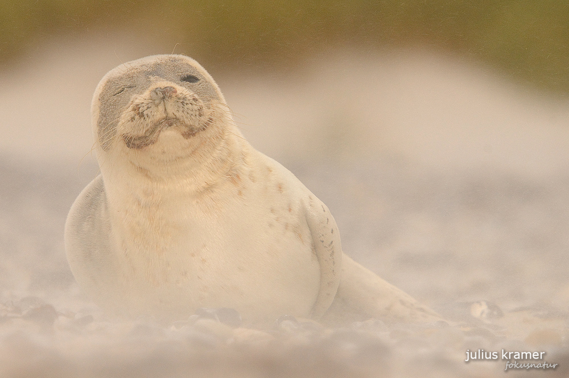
estimated depth of the seal (meters): 1.26
